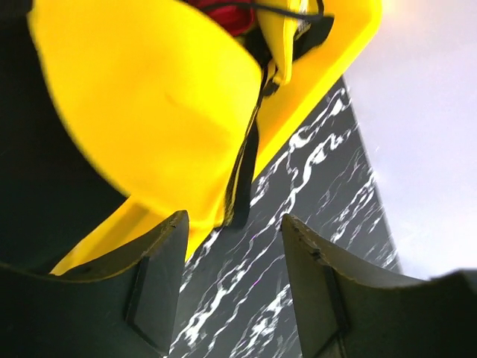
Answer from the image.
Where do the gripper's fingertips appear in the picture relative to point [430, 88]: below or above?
below

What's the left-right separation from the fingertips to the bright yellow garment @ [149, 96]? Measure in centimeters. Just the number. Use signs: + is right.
-4.6

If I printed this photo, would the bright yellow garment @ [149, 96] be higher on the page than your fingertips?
yes

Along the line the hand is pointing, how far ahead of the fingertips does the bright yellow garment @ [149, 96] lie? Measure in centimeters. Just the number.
5.1

